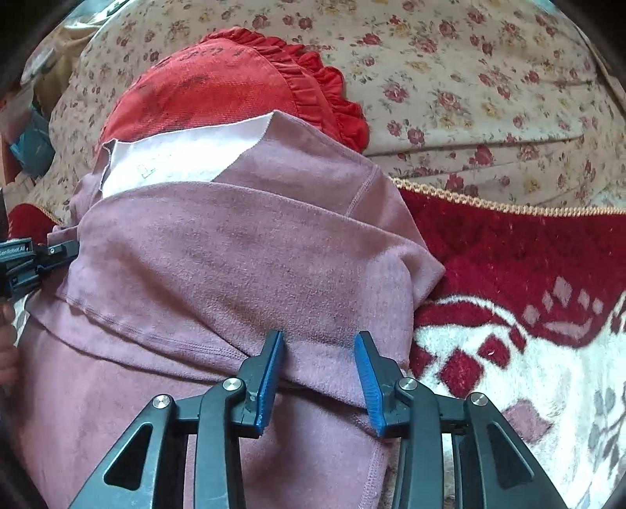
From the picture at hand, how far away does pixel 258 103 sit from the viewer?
6.08 inches

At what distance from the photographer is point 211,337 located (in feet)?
0.40

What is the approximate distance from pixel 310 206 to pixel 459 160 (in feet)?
0.64

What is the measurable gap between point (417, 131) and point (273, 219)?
0.19m

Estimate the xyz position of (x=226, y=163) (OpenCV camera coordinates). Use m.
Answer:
(-0.060, -0.077, 0.145)

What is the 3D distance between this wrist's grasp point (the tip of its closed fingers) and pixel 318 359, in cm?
1.2

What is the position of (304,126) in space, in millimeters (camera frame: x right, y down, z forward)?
(-7, -110, 153)

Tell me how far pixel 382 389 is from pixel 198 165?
6.84 inches

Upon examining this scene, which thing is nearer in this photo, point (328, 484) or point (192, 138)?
point (328, 484)

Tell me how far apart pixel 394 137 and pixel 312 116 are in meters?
0.10

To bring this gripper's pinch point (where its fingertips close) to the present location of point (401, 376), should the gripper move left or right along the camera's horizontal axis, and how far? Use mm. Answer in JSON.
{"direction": "right", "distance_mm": 32}

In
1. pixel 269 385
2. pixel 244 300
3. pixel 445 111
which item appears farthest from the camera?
pixel 445 111

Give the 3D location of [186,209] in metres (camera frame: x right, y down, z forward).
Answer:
(-0.082, -0.043, 0.136)

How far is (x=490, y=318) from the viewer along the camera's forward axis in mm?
134

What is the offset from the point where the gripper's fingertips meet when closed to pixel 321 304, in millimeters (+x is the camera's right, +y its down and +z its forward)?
(2, -22, -1)

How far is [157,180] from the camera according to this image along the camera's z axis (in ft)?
0.47

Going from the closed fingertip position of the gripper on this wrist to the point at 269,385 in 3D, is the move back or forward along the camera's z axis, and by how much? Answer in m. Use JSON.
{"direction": "back", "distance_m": 0.046}

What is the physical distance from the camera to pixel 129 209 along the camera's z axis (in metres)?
0.14

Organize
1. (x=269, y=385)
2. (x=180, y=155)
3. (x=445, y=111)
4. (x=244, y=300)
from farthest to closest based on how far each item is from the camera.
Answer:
1. (x=445, y=111)
2. (x=180, y=155)
3. (x=244, y=300)
4. (x=269, y=385)

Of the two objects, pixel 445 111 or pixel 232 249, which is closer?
pixel 232 249

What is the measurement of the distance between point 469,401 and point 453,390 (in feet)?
0.18

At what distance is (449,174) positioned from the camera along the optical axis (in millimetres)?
222

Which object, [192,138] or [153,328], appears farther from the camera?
[192,138]

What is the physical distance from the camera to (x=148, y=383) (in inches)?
4.54

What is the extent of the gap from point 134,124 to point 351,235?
0.828 ft

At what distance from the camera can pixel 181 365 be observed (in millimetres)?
120

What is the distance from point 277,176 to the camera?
14.7cm
